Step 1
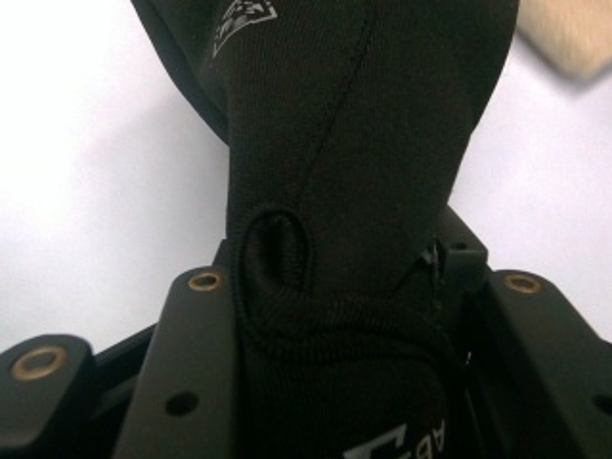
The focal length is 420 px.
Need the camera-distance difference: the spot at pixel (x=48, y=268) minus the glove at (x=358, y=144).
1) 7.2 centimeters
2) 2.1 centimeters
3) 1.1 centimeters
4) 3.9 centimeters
1
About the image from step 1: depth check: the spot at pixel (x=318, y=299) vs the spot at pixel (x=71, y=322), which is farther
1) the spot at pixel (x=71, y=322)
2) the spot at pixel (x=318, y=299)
1
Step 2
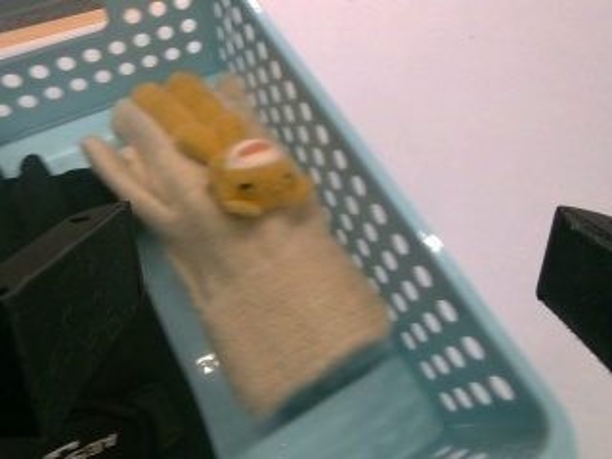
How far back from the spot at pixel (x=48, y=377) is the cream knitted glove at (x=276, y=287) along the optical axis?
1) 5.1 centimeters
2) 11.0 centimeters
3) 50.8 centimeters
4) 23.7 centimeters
2
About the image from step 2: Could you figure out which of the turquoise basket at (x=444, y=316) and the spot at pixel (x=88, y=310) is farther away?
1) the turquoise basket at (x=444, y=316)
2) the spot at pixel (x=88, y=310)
1
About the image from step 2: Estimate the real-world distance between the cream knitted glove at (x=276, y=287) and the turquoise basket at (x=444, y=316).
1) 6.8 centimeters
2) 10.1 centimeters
1
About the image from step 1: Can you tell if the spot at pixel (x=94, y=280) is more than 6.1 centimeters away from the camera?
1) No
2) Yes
2
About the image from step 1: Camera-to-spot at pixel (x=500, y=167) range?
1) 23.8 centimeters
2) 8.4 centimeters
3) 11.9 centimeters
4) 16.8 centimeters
4
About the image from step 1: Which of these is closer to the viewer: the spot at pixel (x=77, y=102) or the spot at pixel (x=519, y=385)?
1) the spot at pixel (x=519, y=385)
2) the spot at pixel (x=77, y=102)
1
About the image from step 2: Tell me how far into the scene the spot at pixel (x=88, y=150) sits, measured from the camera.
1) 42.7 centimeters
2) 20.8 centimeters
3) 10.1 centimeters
2
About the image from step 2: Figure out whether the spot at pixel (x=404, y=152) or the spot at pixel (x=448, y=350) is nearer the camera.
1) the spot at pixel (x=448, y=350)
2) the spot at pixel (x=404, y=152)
1
